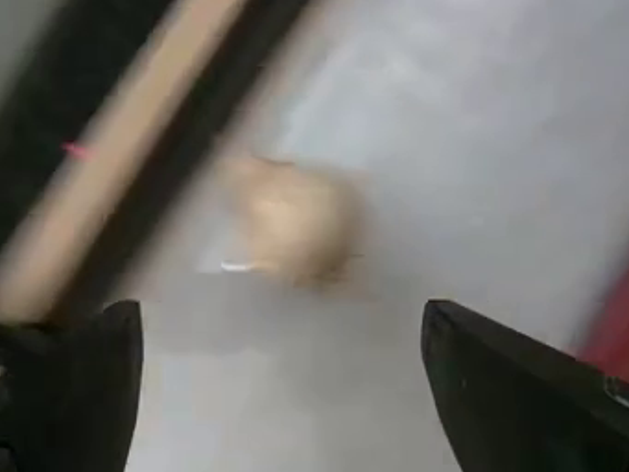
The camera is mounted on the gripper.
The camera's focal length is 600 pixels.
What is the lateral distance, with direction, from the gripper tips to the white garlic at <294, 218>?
1.0 cm to the right.

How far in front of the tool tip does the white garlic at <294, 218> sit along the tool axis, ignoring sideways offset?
8.0 cm.

